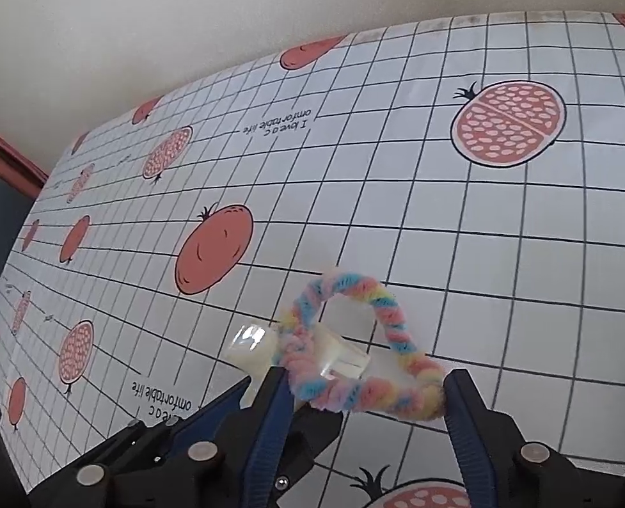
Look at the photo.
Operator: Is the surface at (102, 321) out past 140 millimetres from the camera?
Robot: Yes.
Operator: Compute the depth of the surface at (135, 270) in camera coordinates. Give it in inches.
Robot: Approximately 12.1 inches.
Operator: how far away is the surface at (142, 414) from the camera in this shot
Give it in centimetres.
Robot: About 22.6 centimetres.
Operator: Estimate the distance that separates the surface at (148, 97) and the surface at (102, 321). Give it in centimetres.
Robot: Roughly 46.2 centimetres in a straight line.
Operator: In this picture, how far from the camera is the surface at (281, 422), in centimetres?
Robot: Roughly 10.0 centimetres from the viewpoint.
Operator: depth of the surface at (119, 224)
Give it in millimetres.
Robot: It's roughly 366 millimetres from the lens.
